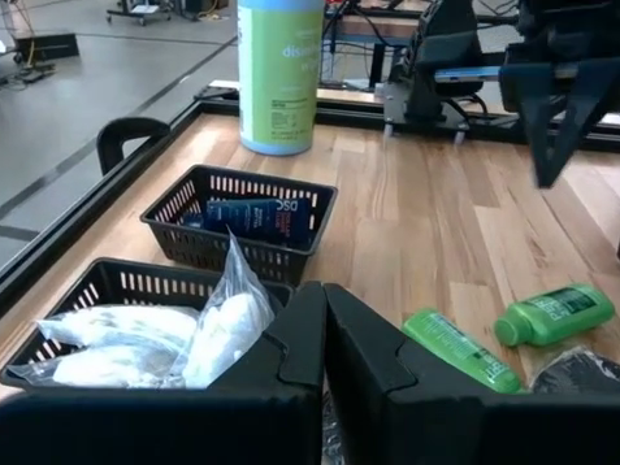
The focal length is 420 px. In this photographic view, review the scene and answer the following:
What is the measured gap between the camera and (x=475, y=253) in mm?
431

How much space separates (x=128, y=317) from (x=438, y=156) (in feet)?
1.619

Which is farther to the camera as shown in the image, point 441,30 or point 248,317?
point 441,30

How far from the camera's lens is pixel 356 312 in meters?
0.086

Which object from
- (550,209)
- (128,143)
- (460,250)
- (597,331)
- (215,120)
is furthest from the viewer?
(215,120)

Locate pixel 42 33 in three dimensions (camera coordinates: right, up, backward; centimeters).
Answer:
(-264.4, 197.2, -396.3)

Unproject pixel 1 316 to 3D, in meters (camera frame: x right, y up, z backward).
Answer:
(-0.249, -0.068, -0.320)

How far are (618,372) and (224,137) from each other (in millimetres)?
533

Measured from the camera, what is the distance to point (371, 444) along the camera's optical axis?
0.216 feet

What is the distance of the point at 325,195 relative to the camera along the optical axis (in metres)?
0.415

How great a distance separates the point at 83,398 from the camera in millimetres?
33

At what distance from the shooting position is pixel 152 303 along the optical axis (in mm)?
315

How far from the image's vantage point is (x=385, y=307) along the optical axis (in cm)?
36.2

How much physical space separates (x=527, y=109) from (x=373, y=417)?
0.897 ft

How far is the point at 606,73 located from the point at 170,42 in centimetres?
535.7

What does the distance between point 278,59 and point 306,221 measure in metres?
0.223

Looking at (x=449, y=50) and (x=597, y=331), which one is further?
(x=597, y=331)

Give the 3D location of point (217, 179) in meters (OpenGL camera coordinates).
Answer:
(-0.098, 0.055, -0.438)

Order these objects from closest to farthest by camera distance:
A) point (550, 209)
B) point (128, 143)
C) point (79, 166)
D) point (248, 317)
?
point (248, 317)
point (550, 209)
point (128, 143)
point (79, 166)

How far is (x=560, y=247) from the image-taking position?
1.472ft

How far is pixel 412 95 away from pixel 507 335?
445 mm

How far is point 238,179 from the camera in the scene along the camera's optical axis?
0.433 m

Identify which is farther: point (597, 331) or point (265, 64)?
point (265, 64)
